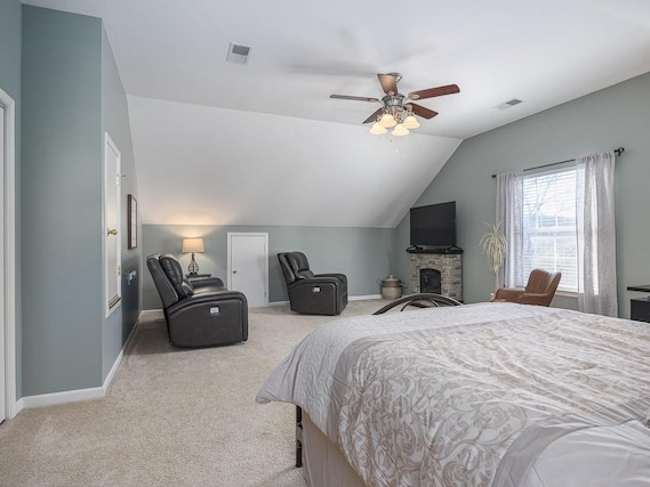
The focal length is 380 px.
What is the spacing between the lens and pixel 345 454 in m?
1.30

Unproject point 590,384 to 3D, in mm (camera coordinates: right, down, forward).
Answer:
(743, 397, 1059)

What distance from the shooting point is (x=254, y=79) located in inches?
162

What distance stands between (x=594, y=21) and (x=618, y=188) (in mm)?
2074

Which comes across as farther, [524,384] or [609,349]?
[609,349]

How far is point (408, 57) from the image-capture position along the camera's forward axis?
361 centimetres

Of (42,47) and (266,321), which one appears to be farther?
(266,321)

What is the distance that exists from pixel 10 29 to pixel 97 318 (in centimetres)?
208

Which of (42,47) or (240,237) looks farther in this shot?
(240,237)

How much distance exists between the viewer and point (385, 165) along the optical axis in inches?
262

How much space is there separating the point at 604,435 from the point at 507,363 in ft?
1.71

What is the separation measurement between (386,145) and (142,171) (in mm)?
3802

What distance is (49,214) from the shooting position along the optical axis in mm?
2803

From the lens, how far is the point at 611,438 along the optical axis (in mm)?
736

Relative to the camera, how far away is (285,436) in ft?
7.61

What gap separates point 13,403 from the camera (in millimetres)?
2615

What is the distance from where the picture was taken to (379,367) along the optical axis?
128 centimetres

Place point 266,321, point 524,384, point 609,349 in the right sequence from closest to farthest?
1. point 524,384
2. point 609,349
3. point 266,321

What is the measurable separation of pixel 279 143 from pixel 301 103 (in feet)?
3.28

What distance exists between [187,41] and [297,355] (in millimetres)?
2936

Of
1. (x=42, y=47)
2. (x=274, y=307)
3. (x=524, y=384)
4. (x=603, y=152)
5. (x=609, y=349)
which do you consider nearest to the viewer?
(x=524, y=384)

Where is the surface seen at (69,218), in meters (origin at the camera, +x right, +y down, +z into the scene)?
(-1.90, -0.19, 2.85)

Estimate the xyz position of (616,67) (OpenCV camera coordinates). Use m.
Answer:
(2.97, -1.79, 3.85)
